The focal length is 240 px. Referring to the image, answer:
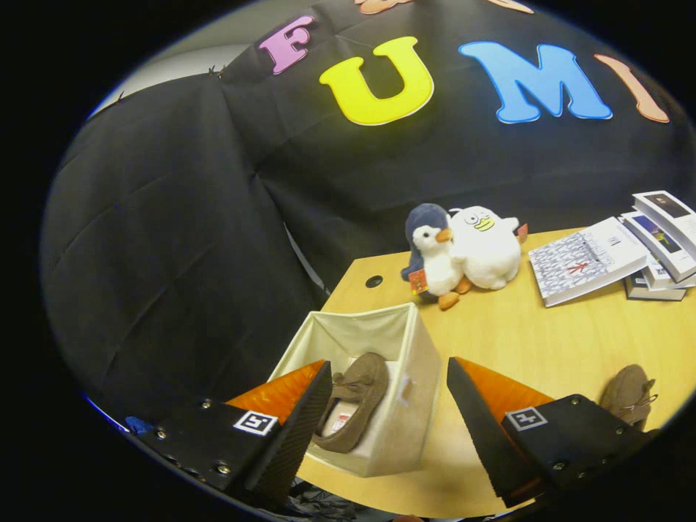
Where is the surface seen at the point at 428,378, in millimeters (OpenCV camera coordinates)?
(111, 196, 294)

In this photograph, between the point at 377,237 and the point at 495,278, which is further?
the point at 377,237

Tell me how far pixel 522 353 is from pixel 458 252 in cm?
25.5

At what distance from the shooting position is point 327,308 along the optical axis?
0.741m

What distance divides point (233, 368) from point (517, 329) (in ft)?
3.021

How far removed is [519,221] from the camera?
1.718ft

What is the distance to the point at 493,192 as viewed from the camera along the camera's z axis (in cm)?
51.9

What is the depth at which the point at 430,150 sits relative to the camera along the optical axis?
537mm

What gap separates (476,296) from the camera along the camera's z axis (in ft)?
1.518

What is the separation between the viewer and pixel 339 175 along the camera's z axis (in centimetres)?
72.2

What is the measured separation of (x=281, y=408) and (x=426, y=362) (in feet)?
0.864

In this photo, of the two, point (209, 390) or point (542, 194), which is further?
point (209, 390)

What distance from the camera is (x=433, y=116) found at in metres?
0.466

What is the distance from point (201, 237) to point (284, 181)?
380 millimetres

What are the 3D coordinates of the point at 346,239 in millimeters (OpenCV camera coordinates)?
(-6, -93, 897)

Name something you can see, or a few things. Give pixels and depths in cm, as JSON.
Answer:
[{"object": "open booklet", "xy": [583, 261], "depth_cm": 29.2}, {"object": "white bird", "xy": [488, 246], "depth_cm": 40.7}, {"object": "dark penguin", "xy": [430, 254], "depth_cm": 45.6}, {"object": "cream fabric storage box", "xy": [419, 363], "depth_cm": 26.4}, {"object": "wooden table", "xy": [558, 341], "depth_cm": 26.3}]

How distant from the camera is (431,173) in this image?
0.578 metres

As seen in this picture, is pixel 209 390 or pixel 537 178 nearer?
pixel 537 178
